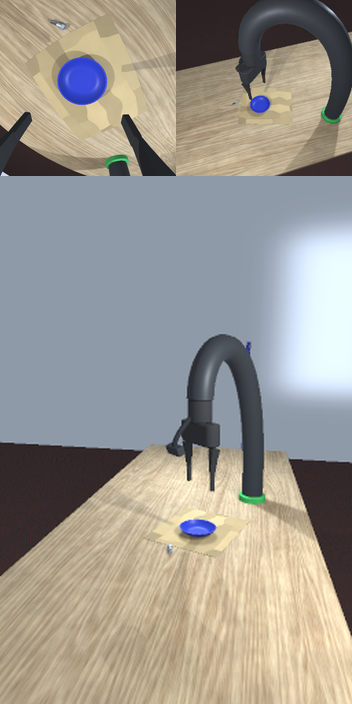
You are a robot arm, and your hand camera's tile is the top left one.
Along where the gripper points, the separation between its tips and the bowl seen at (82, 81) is 135 millimeters.
